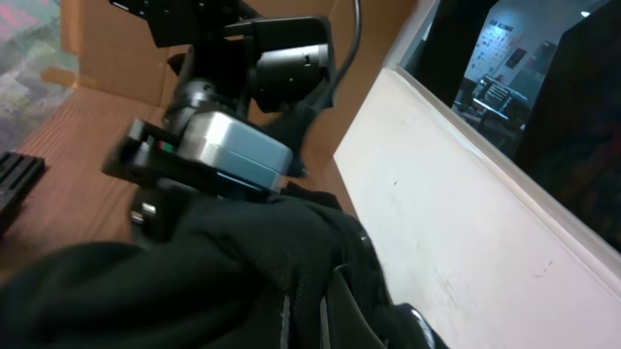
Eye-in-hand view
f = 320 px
the surface at column 347, row 111 to the surface at column 117, row 237 dist:
75.4 cm
far object the surface at column 60, row 166 vs the surface at column 493, row 248:
the surface at column 60, row 166
the surface at column 520, row 323 range from camera:
46.2 cm
est. distance the surface at column 493, row 248 to the surface at column 44, row 130:
92.8 cm
depth of the surface at column 44, row 130:
68.0 cm
